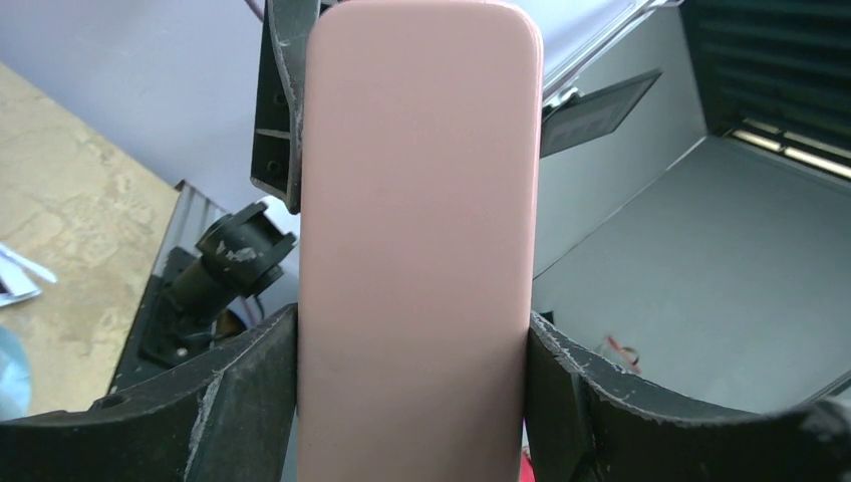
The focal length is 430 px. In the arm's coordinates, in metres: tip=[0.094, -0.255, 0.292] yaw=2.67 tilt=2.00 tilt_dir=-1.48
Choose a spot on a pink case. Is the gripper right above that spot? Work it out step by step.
Pink case: pixel (423, 95)
Spot straight below the gripper: below the picture
Offset right in the picture ≈ -0.049 m
Offset up in the picture ≈ -0.020 m, ignoring height (the point only appears above the landing spot because of the viewpoint)
Picture right, in the arm's axes = (cos(yaw), sin(yaw)) = (cos(2.67), sin(2.67)) = (-0.891, 0.454)
Picture up, in the arm's axes = (-sin(yaw), cos(yaw)) = (-0.454, -0.891)
Move = offset right × picture right + offset up × picture up = -0.049 × (-0.891, 0.454) + (-0.020) × (-0.454, -0.891) = (0.053, -0.004) m
New position = tip + move = (0.094, -0.255) + (0.053, -0.004) = (0.147, -0.259) m
Length of the move = √(0.053² + (-0.004)²) = 0.053 m
Lined up (within 0.02 m)? 0.053 ≥ 0.02, so no
